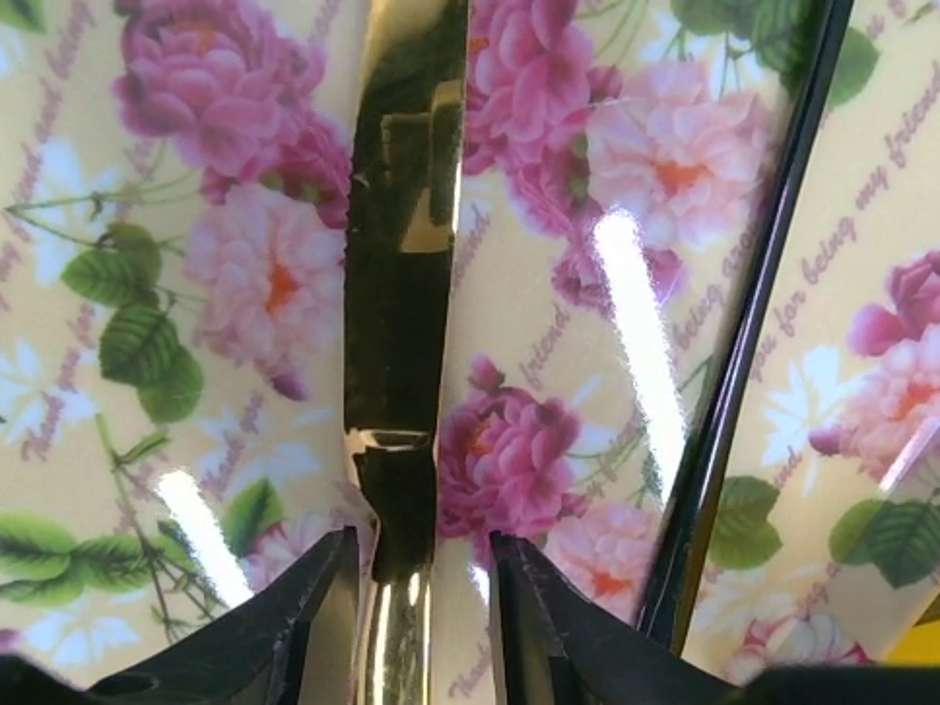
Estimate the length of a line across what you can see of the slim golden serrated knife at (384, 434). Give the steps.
Real span ≈ 1.7 cm
Edge pixels: (346, 432), (435, 437)
Apparent span = √((435 - 346)² + (437 - 432)²) = 89 px
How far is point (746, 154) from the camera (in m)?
0.131
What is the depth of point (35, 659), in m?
0.166
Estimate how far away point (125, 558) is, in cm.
15.7
